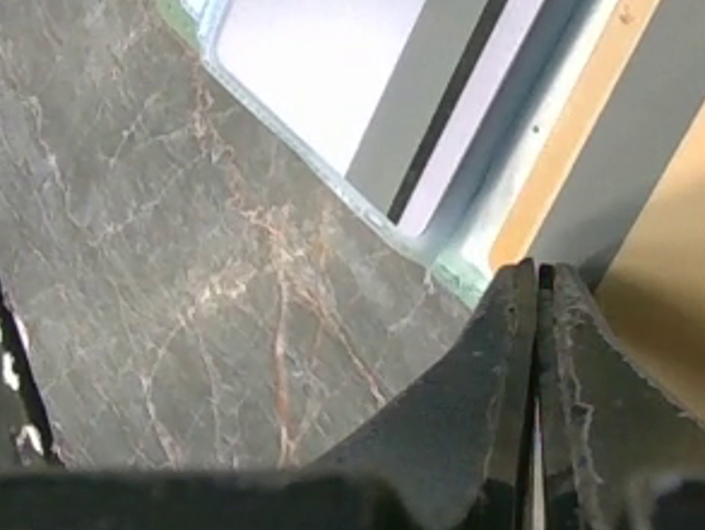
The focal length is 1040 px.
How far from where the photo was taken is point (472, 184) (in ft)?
0.517

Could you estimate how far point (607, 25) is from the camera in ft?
0.446

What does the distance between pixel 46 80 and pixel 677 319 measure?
0.164 meters

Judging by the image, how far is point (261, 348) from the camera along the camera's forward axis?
8.29 inches

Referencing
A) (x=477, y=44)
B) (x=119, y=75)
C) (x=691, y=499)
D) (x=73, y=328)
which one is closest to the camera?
(x=691, y=499)

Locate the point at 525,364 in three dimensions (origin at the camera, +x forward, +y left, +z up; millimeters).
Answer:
(104, -18, -10)

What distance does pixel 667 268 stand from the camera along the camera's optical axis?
0.449 feet

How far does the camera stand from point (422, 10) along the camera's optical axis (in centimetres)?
15.4

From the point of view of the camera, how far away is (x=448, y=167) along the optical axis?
156 mm

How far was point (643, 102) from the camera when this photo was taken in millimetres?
134

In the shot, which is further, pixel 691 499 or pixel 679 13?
pixel 679 13

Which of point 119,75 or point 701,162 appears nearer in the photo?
point 701,162

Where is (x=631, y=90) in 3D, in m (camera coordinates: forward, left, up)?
(0.135, -0.038, 0.023)

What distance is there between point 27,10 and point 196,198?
70mm

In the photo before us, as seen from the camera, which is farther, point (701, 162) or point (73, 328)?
point (73, 328)

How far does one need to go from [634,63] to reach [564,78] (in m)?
0.012

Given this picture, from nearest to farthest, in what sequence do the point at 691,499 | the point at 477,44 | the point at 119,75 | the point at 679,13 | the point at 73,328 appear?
the point at 691,499
the point at 679,13
the point at 477,44
the point at 119,75
the point at 73,328

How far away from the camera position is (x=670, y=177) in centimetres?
13.4

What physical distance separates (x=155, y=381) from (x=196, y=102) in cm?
6.2

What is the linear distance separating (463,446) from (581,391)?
0.016 m

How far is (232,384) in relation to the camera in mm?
218

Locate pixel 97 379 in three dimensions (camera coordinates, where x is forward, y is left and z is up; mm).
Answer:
(251, 55, -25)
